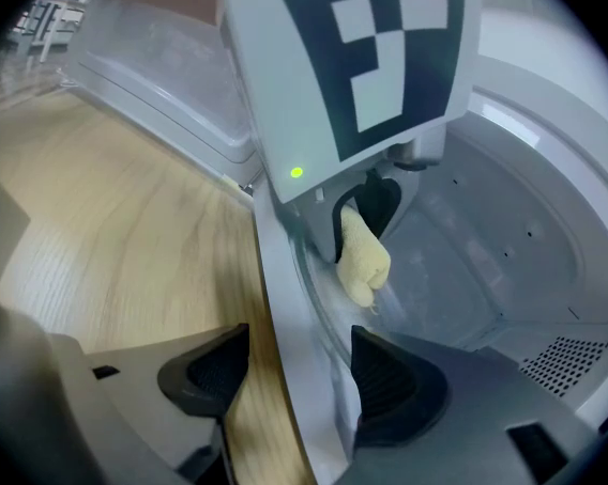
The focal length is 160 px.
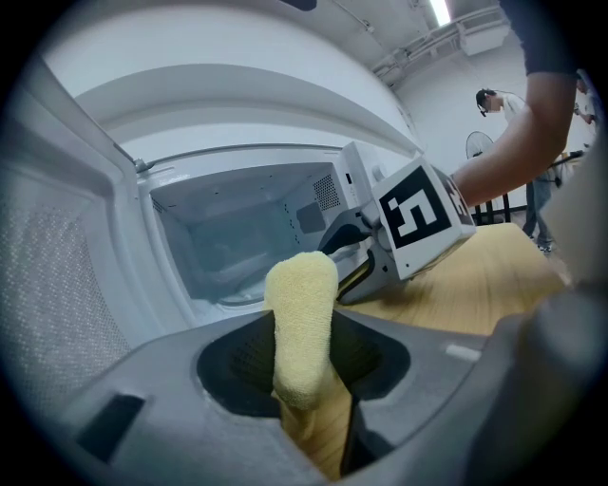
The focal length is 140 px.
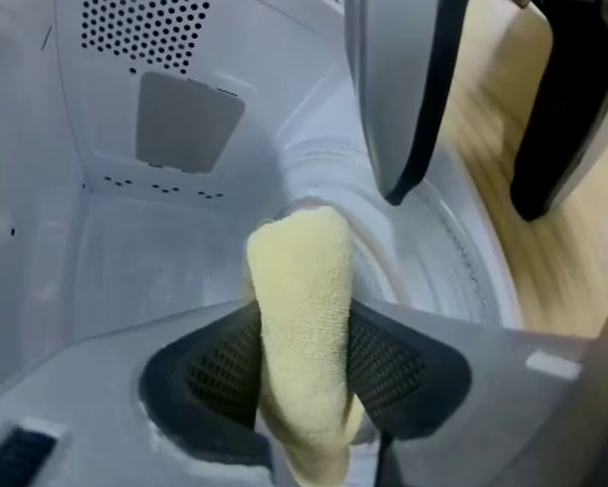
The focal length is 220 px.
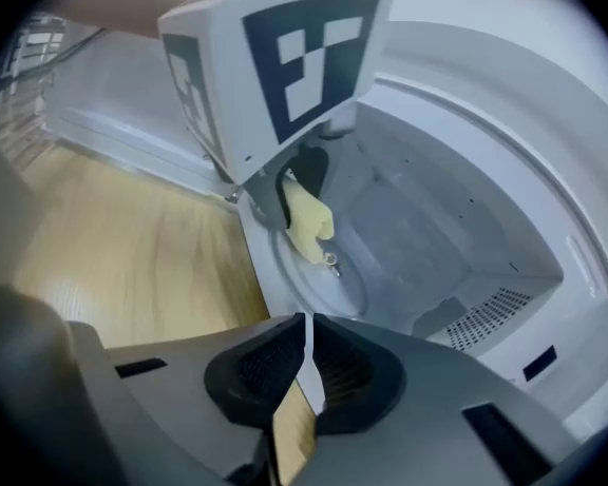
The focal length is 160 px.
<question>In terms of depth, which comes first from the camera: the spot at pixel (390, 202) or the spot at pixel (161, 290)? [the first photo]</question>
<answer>the spot at pixel (161, 290)</answer>
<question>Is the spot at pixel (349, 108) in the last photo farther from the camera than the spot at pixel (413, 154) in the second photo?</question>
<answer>no</answer>
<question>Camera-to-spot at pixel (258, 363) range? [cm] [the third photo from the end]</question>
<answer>roughly 6.4 cm</answer>
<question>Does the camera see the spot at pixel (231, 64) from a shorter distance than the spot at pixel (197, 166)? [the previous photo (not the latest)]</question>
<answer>yes</answer>
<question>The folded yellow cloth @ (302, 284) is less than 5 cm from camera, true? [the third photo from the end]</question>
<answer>no</answer>
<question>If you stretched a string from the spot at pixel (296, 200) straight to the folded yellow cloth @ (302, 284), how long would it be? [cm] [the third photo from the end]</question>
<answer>roughly 33.1 cm</answer>
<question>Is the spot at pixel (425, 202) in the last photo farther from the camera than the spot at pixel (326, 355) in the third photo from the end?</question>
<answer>yes</answer>
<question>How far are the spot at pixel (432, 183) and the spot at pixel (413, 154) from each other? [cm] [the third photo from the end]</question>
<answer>roughly 284.9 cm</answer>
